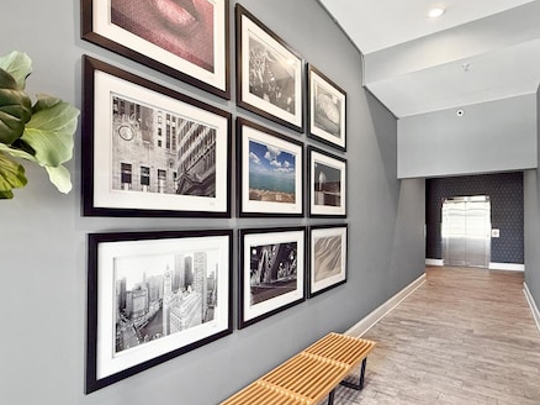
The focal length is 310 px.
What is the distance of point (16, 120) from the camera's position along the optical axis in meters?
0.52

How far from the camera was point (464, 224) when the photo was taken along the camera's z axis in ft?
27.1

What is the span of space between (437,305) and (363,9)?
4145 mm

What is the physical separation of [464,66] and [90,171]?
12.0 feet

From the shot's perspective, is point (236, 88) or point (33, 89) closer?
point (33, 89)

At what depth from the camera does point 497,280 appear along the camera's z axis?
6497mm

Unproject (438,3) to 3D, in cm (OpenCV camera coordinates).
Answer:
(152, -178, 291)

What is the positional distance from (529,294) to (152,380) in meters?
5.89

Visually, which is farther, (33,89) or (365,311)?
(365,311)

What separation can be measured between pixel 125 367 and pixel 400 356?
2.70 meters

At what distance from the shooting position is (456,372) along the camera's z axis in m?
2.67

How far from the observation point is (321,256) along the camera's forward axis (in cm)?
276

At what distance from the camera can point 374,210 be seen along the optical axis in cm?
392

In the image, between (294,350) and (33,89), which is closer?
(33,89)

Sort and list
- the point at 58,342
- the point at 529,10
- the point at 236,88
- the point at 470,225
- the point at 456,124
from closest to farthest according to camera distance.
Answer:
the point at 58,342 → the point at 236,88 → the point at 529,10 → the point at 456,124 → the point at 470,225

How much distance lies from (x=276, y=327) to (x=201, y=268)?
2.89ft

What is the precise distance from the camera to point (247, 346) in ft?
6.27

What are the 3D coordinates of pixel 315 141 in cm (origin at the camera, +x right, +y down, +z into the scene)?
(39, -52, 275)

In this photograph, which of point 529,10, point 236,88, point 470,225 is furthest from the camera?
point 470,225

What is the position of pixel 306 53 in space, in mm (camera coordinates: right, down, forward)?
(311, -1259, 2729)

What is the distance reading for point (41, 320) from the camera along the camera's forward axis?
107 centimetres

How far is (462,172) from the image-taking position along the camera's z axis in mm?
4366

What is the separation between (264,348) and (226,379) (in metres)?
0.37
